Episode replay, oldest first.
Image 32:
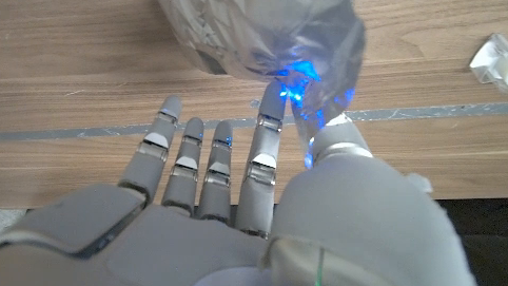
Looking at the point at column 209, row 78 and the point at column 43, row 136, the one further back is the point at column 43, row 136.
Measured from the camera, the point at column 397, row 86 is 29.2 cm away.
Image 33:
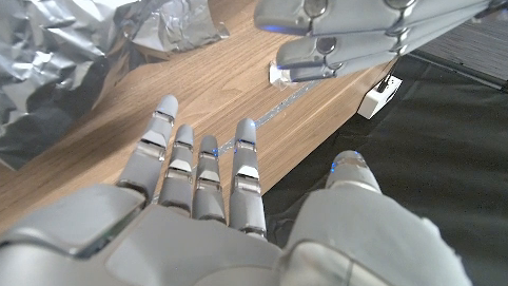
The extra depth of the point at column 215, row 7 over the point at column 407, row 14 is 12.6 cm.
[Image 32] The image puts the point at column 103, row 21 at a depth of 21.2 cm.
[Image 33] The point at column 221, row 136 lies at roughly 34.2 cm from the camera.
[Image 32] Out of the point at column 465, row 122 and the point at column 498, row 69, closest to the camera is the point at column 498, row 69.
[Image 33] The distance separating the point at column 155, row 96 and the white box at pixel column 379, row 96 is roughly 68.7 cm.
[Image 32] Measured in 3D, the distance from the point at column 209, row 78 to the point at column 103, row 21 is 10.8 cm.
